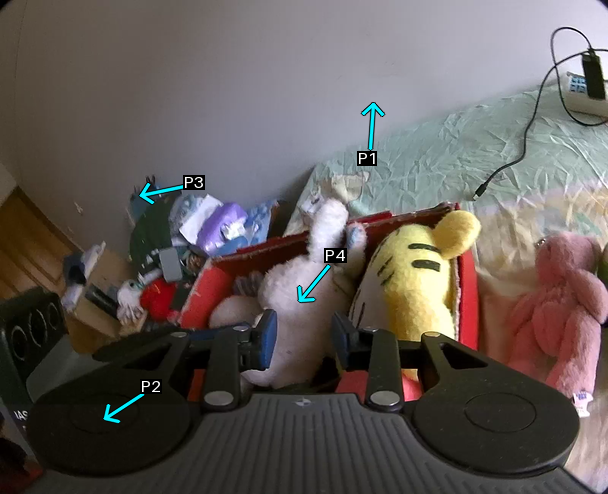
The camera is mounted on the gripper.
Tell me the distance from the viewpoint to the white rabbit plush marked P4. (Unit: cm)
The depth is 21.0 centimetres.

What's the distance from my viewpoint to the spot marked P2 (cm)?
Around 4.0 centimetres.

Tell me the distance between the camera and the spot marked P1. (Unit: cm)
I'd estimate 52.6 centimetres.

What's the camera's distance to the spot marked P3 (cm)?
Approximately 94.7 centimetres.

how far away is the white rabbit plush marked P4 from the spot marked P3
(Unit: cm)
99.0 centimetres or so.

